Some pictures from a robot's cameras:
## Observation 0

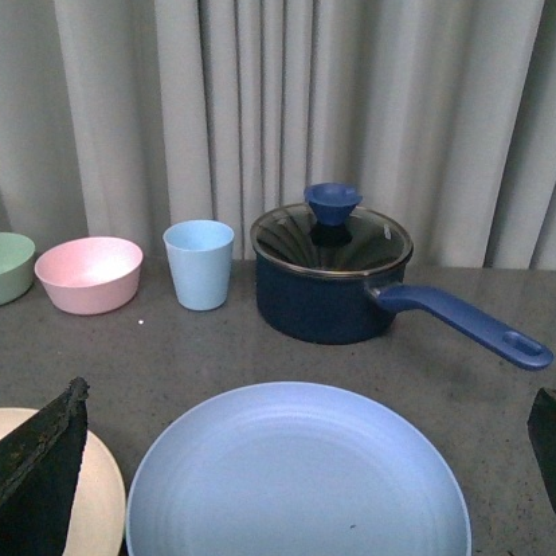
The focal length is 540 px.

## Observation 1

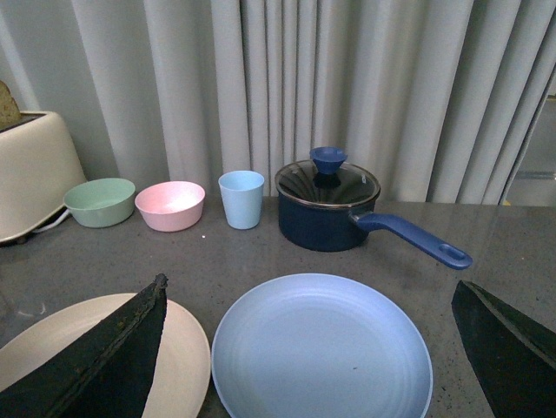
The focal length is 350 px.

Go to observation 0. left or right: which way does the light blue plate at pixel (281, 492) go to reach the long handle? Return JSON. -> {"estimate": "right"}
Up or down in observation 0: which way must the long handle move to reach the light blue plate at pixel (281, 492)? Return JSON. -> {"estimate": "down"}
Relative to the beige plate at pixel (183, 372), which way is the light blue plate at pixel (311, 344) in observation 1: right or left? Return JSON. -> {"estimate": "right"}
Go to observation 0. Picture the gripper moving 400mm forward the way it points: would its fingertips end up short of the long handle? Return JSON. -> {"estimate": false}
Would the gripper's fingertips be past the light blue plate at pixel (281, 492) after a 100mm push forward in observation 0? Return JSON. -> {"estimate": false}
